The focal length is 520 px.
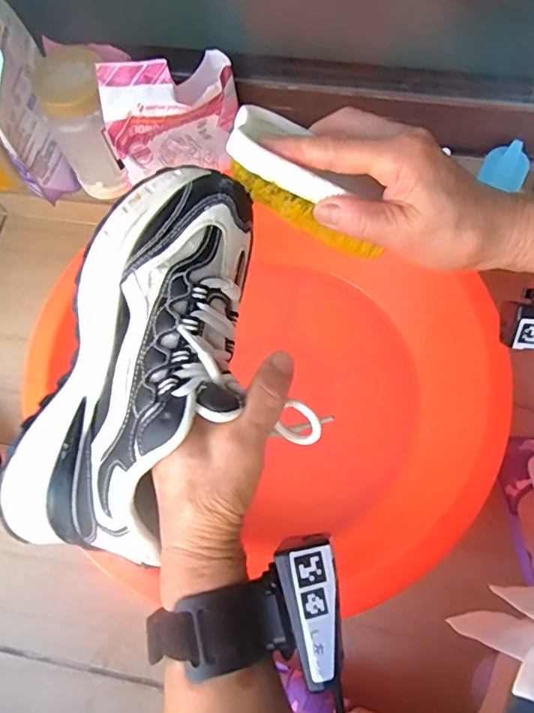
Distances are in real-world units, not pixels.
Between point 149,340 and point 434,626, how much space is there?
20.92 inches

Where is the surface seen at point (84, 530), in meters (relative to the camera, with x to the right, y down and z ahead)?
(-0.106, 0.101, 0.300)

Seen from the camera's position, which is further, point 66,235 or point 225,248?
point 66,235

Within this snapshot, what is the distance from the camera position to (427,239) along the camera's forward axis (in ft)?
0.977

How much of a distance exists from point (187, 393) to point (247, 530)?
42.9cm

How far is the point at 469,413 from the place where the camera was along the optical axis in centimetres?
58.1

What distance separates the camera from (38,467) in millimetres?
317

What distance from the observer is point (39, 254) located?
0.826 metres

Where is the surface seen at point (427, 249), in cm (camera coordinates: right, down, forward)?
(9.3, -6.2, 30.2)

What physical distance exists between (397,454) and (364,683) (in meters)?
0.262

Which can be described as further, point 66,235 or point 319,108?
point 66,235

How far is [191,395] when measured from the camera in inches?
10.24

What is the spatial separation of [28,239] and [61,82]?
28.6 cm

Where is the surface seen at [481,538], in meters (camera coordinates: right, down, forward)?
(0.265, 0.225, 0.639)

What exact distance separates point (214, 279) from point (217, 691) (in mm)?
204

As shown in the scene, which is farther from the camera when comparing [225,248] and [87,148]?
[87,148]

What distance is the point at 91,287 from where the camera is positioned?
1.009 feet

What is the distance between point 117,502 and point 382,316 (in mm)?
523

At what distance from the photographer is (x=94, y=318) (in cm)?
31.1

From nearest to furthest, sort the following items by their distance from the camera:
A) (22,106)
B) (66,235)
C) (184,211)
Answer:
(184,211) → (22,106) → (66,235)

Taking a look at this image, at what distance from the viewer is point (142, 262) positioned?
28.6 cm

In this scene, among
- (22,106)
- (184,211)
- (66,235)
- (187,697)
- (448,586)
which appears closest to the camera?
(187,697)

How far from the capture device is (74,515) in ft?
0.993
